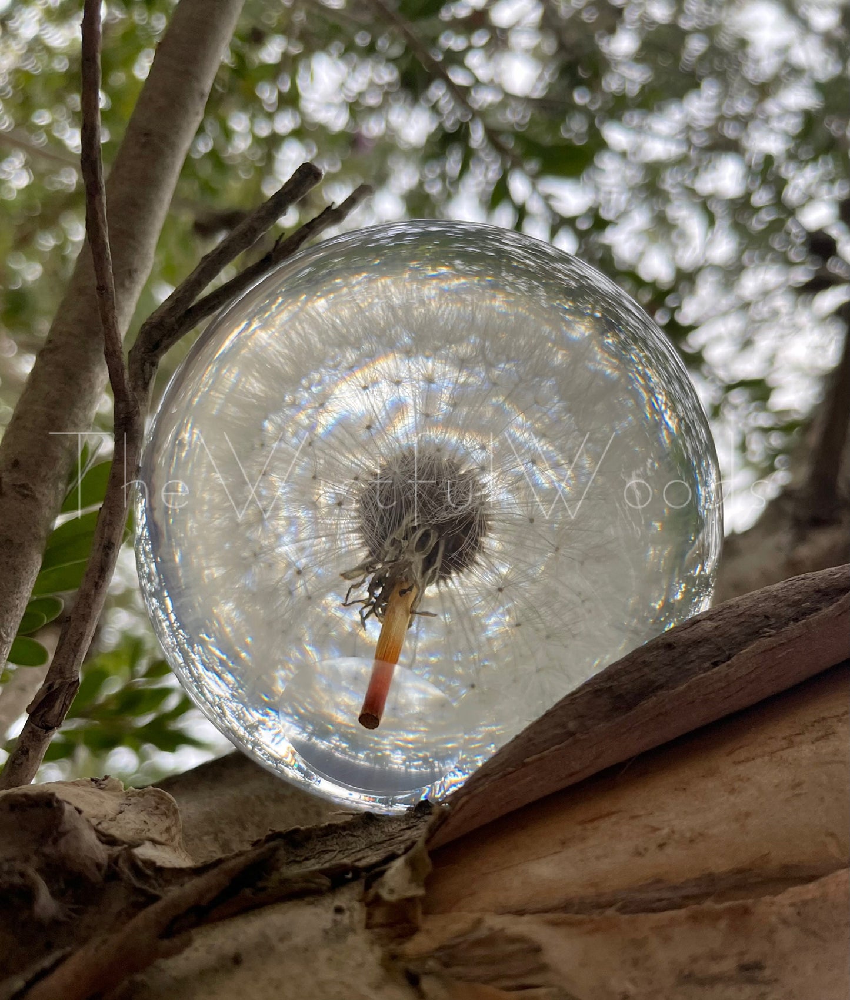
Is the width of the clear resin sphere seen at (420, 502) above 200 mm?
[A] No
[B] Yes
[A]
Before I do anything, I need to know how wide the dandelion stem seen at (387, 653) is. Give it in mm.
3 mm
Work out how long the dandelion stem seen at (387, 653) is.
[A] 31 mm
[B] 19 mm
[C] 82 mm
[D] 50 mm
[B]
